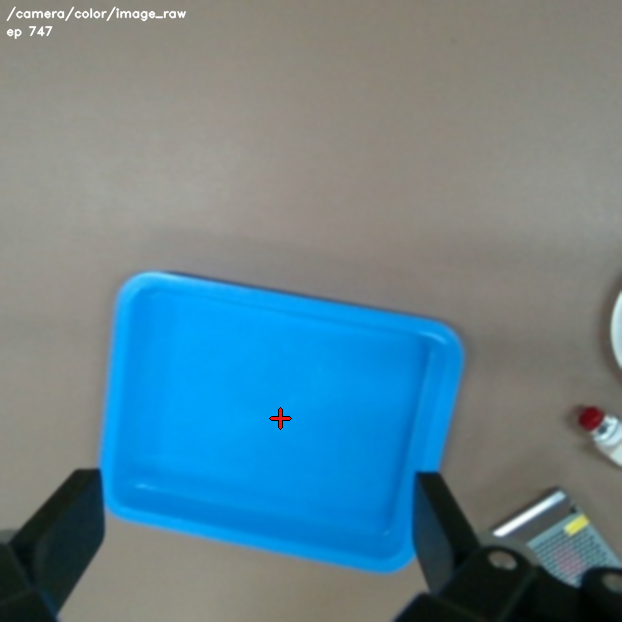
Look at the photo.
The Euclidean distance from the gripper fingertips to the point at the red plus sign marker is 383 mm.
